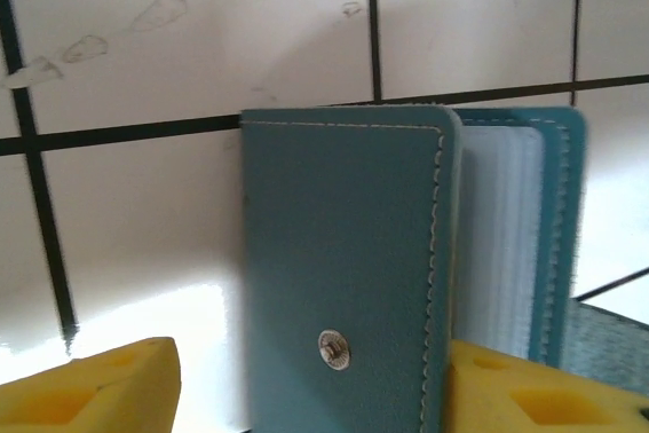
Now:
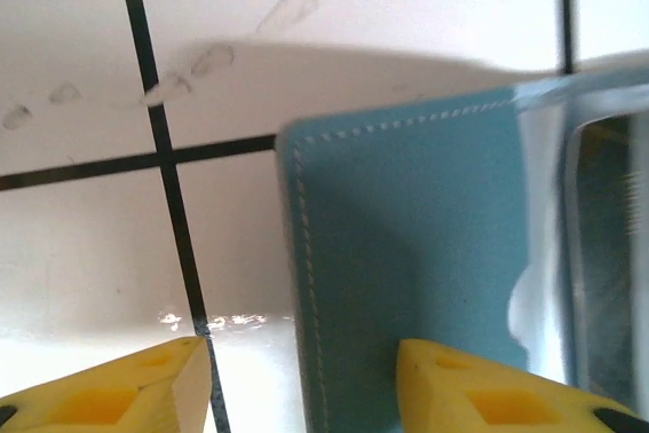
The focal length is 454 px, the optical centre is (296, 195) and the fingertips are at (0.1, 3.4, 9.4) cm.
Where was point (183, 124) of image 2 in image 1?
[52, 109]
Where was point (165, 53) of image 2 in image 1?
[35, 37]
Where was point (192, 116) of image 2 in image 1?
[62, 102]
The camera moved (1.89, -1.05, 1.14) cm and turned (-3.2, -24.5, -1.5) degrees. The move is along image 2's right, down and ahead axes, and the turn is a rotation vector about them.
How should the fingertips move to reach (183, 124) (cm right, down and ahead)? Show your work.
Same point in image 1: (52, 109)
Lens distortion: small
Corrected for the turn = (52, 109) rotated by (3.2, 24.5, 1.5) degrees = (267, 91)
Disparity in x = 267 - 183 = 84 px
Pixels from centre = 267 - 296 = -29 px
Depth = (focal length * move right - pixels from centre * move ahead) / disparity = (454 * 1.89 - (-29) * 1.14) / 84 = (858.06 - (-33.06)) / 84 = 891.12 / 84 = 10.6 cm
Right of the camera = (x - centre x) * depth / focal length = (183 - 296) * 10.6 / 454 = -2.6 cm
Down from the camera = (y - centre y) * depth / focal length = (124 - 195) * 10.6 / 454 = -1.7 cm
From the fingertips = (right, down, depth) - fingertips = (-2.6, -1.7, 10.6) - (0.1, 3.4, 9.4) = (-2.7, -5.1, 1.2) cm
Is that point where the fingertips would close? no
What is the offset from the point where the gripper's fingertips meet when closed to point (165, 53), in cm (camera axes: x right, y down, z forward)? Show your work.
Same point in image 1: (35, 37)
Lens distortion: small
Corrected for the turn = (35, 37) rotated by (3.2, 24.5, 1.5) degrees = (254, 27)
Disparity in x = 254 - 165 = 89 px
Pixels from centre = 254 - 296 = -42 px
Depth = (focal length * move right - pixels from centre * move ahead) / disparity = (454 * 1.89 - (-42) * 1.14) / 89 = (858.06 - (-47.88)) / 89 = 905.94 / 89 = 10.2 cm
Right of the camera = (x - centre x) * depth / focal length = (165 - 296) * 10.2 / 454 = -2.9 cm
Down from the camera = (y - centre y) * depth / focal length = (53 - 195) * 10.2 / 454 = -3.2 cm
From the fingertips = (right, down, depth) - fingertips = (-2.9, -3.2, 10.2) - (0.1, 3.4, 9.4) = (-3.0, -6.6, 0.8) cm
Is that point where the fingertips would close? no
